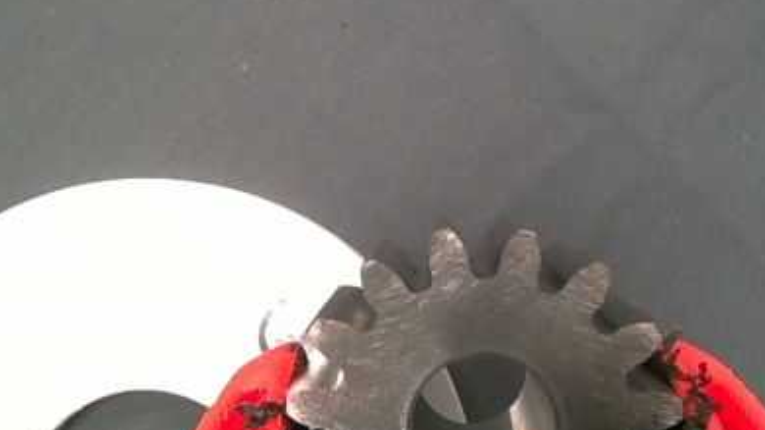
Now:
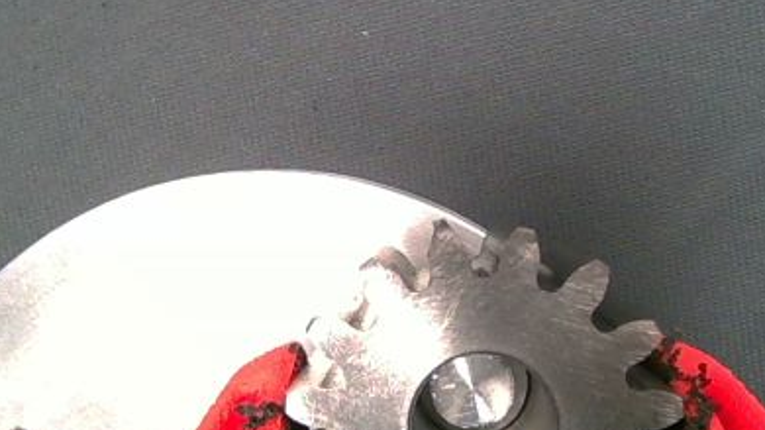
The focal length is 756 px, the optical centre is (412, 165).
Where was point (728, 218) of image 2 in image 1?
[520, 216]
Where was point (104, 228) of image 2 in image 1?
[28, 214]
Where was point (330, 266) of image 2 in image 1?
[207, 245]
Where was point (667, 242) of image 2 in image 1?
[473, 234]
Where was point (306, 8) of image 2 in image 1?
[198, 47]
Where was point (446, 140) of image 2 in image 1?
[303, 151]
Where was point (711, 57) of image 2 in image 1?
[505, 92]
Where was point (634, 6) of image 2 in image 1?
[448, 53]
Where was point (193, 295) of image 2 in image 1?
[96, 267]
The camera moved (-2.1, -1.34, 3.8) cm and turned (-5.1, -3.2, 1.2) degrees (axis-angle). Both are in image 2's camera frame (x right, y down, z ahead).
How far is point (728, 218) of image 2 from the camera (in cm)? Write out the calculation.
In image 1: (520, 216)
Lens distortion: small
Without the rotation = (520, 216) rotated by (5.1, 3.2, -1.2) degrees = (564, 146)
Shift in x = 564 − 728 = -164 px
Pixels from centre = 564 − 412 = 152 px
Depth = (focal length × move right − pixels from centre × move ahead) / shift = (756 × (-2.1) − 152 × 3.8) / (-164) = (-1587.6 − 577.6) / (-164) = -2165.2 / (-164) = 13.2 cm
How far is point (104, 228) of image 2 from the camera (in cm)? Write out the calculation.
In image 1: (28, 214)
Lens distortion: small
Without the rotation = (28, 214) rotated by (5.1, 3.2, -1.2) degrees = (81, 154)
Shift in y = 154 − 228 = -74 px
Pixels from centre = 154 − 165 = -11 px
Depth = (focal length × move down − pixels from centre × move ahead) / shift = (756 × (-1.34) − (-11) × 3.8) / (-74) = (-1013.04 − (-41.8)) / (-74) = -971.24 / (-74) = 13.1 cm
